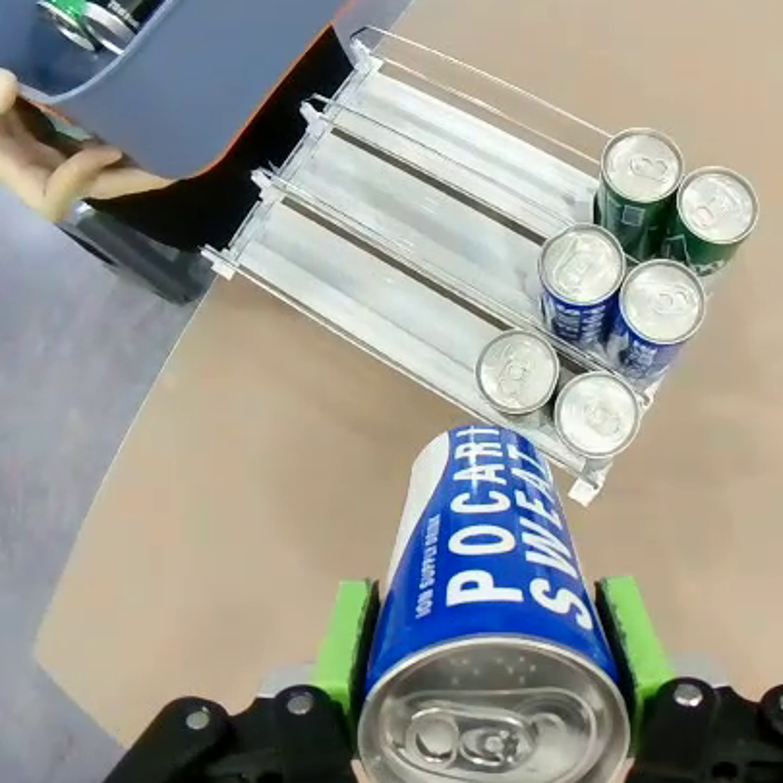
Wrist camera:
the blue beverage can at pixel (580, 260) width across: 4.6 cm
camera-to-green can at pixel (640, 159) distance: 41.2 cm
